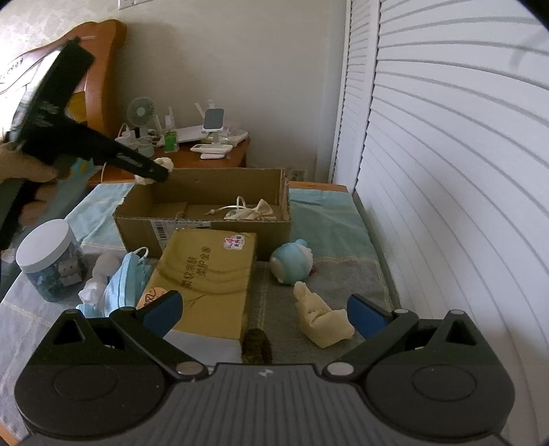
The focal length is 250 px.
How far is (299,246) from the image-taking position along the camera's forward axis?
0.939 feet

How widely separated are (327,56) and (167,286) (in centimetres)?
92.9

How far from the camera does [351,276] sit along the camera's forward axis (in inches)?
11.77

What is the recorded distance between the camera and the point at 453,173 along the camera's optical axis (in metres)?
0.187

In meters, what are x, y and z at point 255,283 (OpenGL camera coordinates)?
(-0.011, -0.056, -0.294)

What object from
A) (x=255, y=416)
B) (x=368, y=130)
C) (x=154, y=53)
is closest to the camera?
(x=255, y=416)

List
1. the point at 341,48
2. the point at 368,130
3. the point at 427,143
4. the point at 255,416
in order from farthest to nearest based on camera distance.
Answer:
the point at 341,48 > the point at 368,130 > the point at 427,143 > the point at 255,416

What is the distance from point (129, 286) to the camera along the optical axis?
21.8 cm

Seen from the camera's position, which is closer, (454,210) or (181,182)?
(454,210)

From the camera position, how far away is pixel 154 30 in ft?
2.269

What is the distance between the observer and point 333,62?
0.743 m

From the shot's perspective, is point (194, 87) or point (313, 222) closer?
point (313, 222)

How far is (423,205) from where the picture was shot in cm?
24.5

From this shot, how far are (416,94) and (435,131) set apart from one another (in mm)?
70

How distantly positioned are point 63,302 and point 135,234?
0.144 metres

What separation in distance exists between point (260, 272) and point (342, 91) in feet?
2.510

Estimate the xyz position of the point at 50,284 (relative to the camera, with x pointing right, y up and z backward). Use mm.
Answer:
(-293, -67, -253)

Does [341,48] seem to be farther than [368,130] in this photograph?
Yes

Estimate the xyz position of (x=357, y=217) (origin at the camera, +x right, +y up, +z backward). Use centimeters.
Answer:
(15.5, 3.1, -41.1)

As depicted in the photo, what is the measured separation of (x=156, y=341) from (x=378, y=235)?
0.376 m

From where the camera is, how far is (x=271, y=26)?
0.693 metres

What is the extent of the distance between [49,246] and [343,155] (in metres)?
0.811

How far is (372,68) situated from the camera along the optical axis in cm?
36.9
